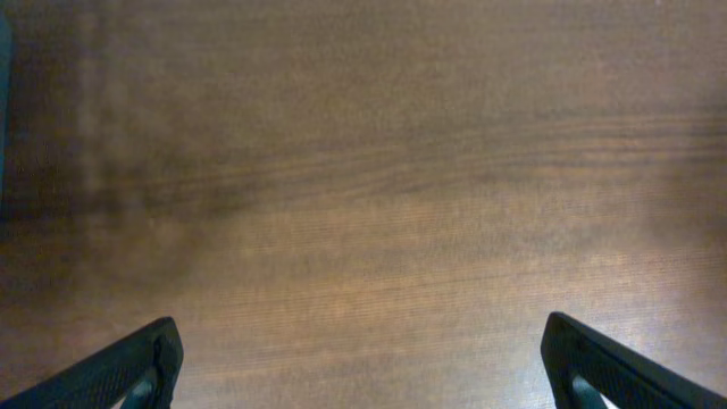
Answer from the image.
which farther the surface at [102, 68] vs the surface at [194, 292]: surface at [102, 68]
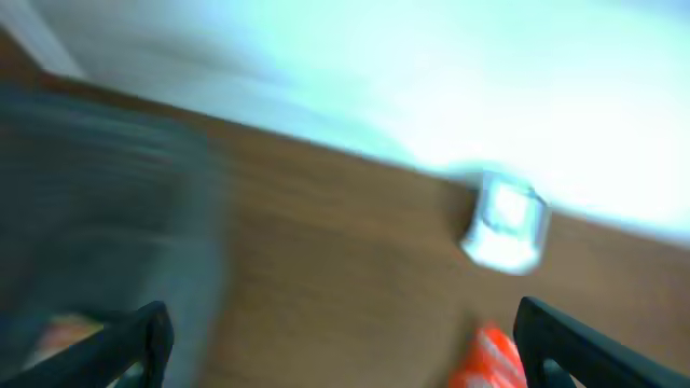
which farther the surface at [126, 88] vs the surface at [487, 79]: surface at [126, 88]
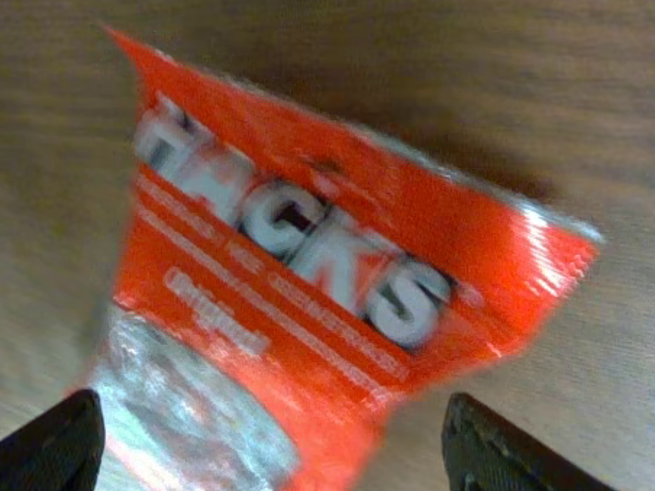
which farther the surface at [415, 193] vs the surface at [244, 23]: surface at [244, 23]
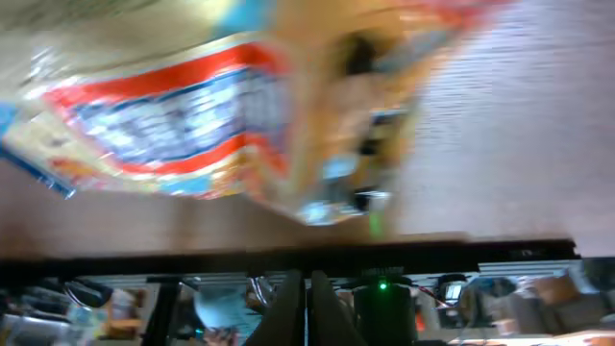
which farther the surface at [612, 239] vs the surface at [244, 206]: surface at [612, 239]
